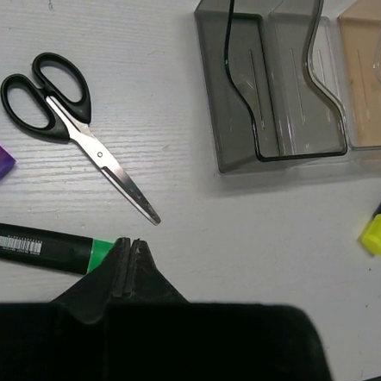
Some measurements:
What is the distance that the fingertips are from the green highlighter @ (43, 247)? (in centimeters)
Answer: 10.8 centimeters
